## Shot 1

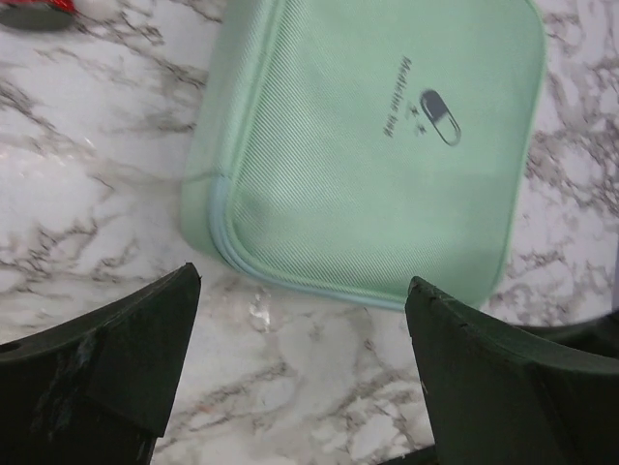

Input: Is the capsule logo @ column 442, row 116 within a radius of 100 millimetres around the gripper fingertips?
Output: nope
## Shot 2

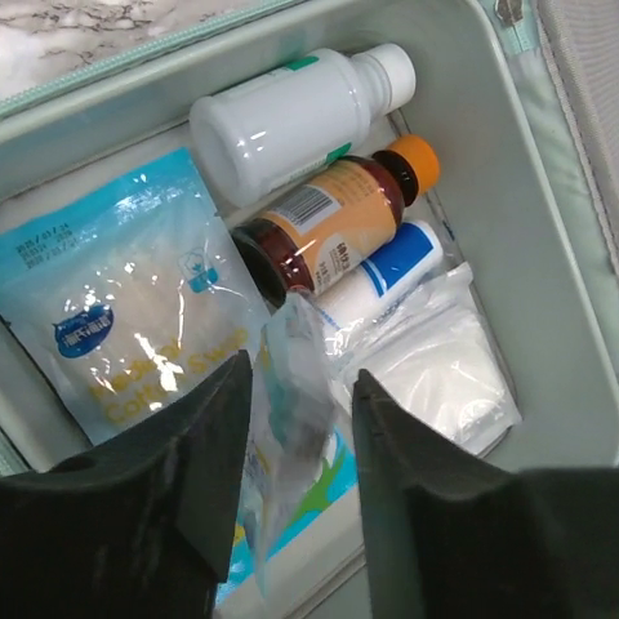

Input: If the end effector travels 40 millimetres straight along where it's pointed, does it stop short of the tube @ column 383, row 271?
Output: yep
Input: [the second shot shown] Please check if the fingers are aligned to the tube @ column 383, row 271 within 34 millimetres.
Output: nope
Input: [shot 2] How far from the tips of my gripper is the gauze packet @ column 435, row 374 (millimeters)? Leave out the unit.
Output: 135
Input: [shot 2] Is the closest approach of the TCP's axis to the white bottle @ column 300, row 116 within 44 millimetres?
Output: yep
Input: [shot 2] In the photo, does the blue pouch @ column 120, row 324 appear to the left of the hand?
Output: yep
